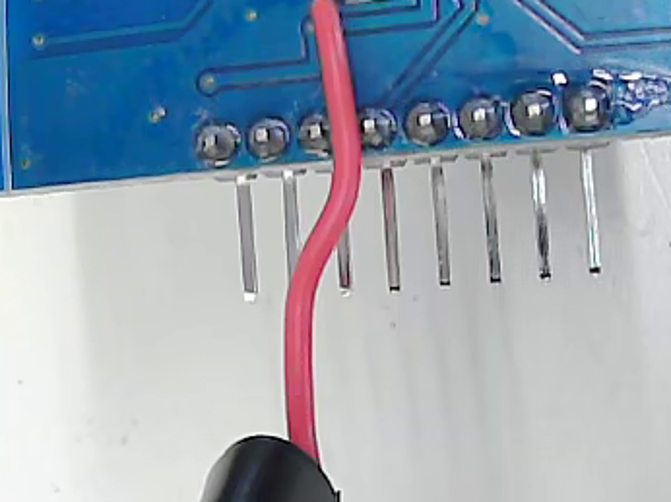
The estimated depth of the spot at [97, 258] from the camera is 216 millimetres.
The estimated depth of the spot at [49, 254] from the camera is 217 millimetres.
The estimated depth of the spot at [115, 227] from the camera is 216 millimetres.
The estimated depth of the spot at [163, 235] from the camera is 214 millimetres.
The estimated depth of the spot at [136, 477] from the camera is 214 millimetres.
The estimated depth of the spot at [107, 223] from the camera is 216 millimetres.
